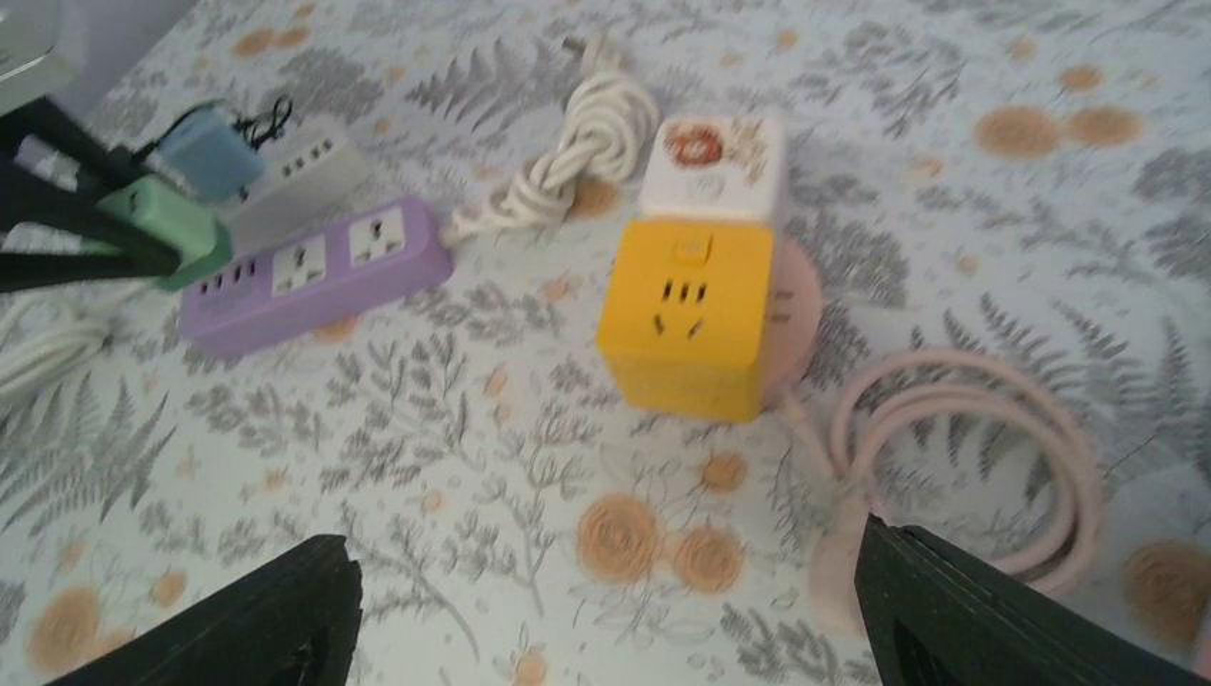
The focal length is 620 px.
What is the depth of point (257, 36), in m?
0.556
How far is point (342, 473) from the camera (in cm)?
32.2
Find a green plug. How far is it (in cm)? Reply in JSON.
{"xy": [174, 220], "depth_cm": 27.2}
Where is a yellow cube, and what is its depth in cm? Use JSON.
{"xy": [687, 299], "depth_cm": 22.5}
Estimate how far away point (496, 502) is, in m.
0.296
